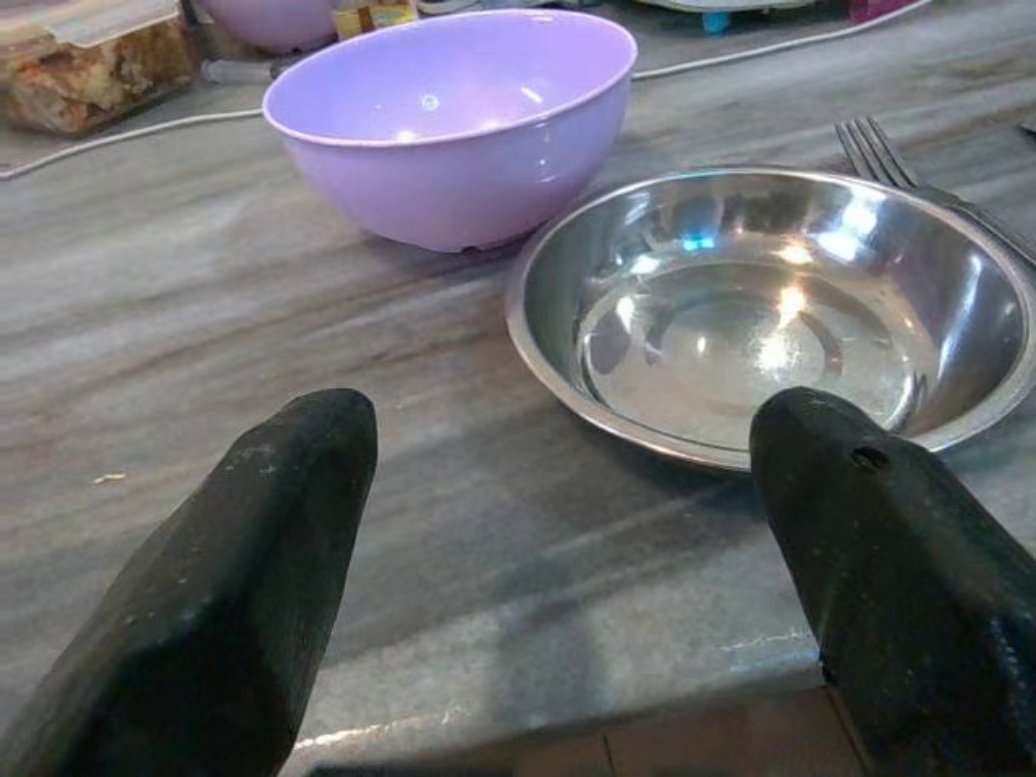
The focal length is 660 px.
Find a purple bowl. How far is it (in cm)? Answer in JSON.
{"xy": [450, 114], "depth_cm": 29.6}
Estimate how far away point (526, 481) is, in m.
0.179
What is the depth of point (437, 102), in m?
0.296
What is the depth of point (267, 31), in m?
0.493
